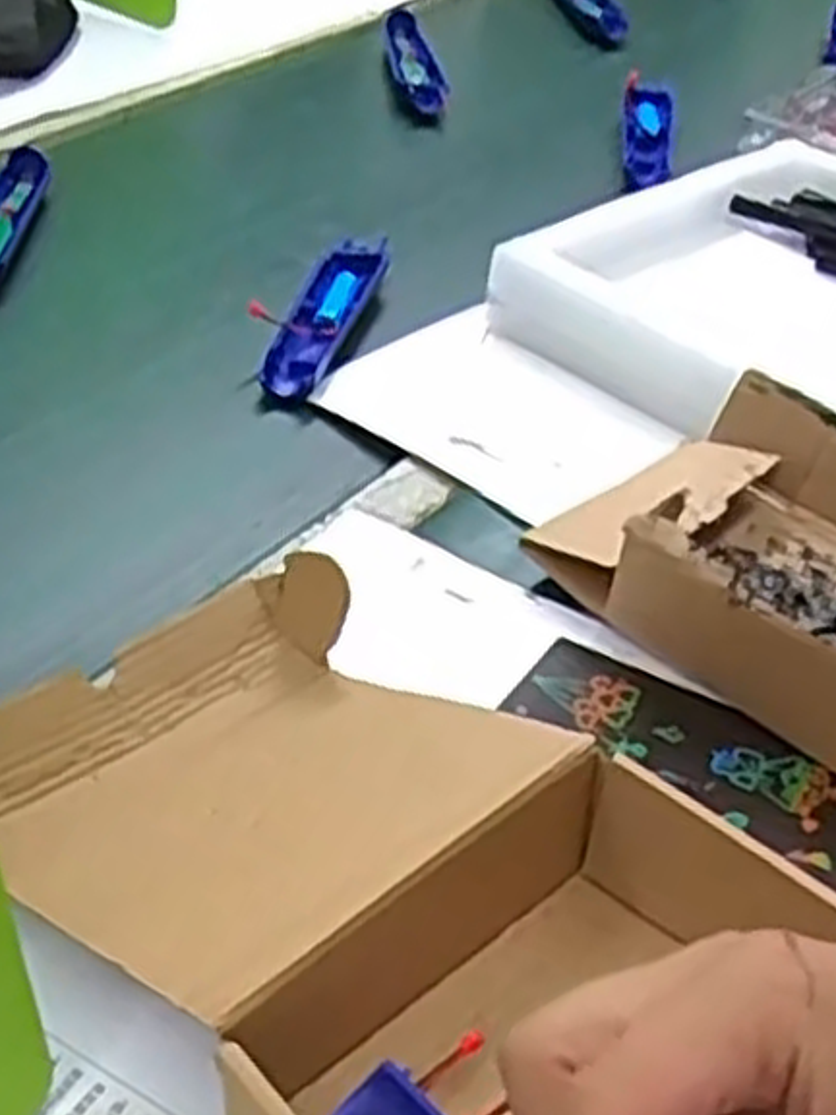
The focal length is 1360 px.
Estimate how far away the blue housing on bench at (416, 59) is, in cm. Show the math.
Opposite edges: (391, 11), (435, 125)
Real span ~ 9.5 cm
Span in the image = sqrt((435 - 391)**2 + (125 - 11)**2) = 122 px
Depth = focal length * real span / span in the image = 1360 * 9.5 / 122 = 105.9 cm
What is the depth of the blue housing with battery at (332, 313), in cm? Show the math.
Opposite edges: (379, 240), (272, 405)
Real span ~ 10.9 cm
Span in the image = sqrt((379 - 272)**2 + (405 - 240)**2) = 197 px
Depth = focal length * real span / span in the image = 1360 * 10.9 / 197 = 75.2 cm
